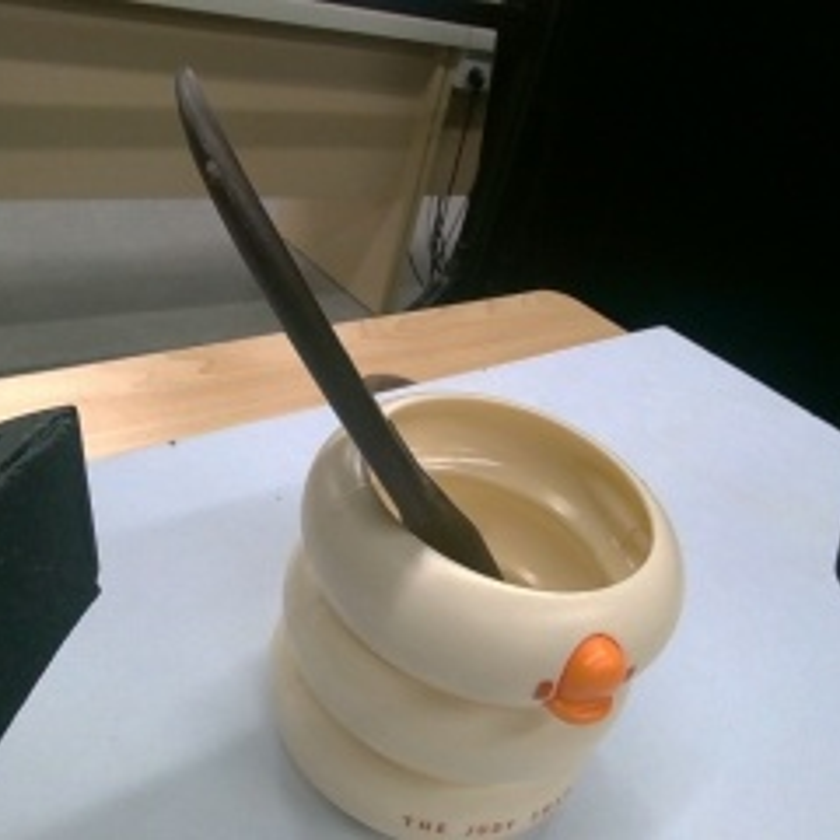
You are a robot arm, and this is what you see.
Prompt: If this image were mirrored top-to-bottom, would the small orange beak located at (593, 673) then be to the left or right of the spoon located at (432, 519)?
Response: right

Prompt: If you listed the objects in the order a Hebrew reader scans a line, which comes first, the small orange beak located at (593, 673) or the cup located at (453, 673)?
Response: the small orange beak

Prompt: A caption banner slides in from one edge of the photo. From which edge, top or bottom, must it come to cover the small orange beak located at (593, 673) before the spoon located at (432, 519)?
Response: bottom

